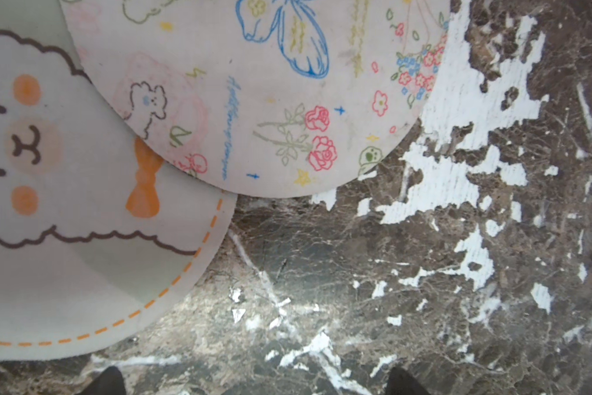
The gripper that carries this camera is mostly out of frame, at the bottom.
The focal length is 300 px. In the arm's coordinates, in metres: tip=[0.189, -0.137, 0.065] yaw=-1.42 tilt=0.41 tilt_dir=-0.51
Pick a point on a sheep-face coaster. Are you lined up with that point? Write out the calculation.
Sheep-face coaster: at (264, 60)
Where the gripper would land: (226, 302)
Error right in the picture ≈ 0.019 m
Error up in the picture ≈ 0.108 m
Picture right, in the arm's axes = (cos(yaw), sin(yaw)) = (cos(-1.42), sin(-1.42)) = (0.150, -0.989)
Picture up, in the arm's axes = (-sin(yaw), cos(yaw)) = (0.989, 0.150)
Move = error right × picture right + error up × picture up = 0.019 × (0.150, -0.989) + 0.108 × (0.989, 0.150) = (0.110, -0.003) m
Target = tip + move = (0.189, -0.137) + (0.110, -0.003) = (0.299, -0.140) m
Length of the move = √(0.110² + (-0.003)²) = 0.110 m
Lined up (within 0.02 m)? 0.110 ≥ 0.02, so no
